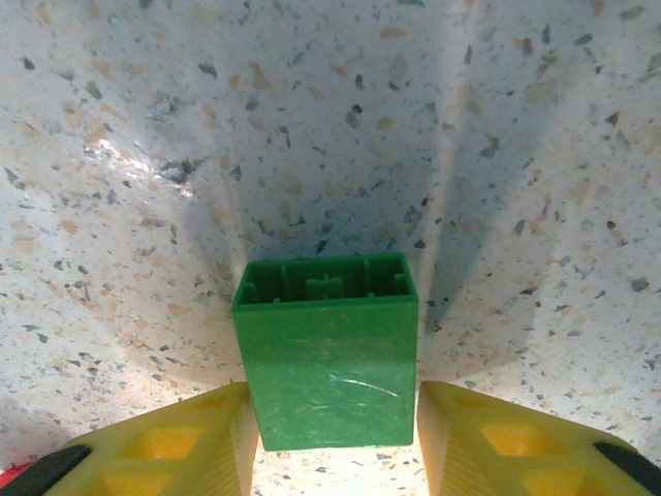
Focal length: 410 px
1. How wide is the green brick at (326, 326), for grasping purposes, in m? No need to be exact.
Probably around 0.03 metres.
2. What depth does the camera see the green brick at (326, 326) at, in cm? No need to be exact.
About 7 centimetres.
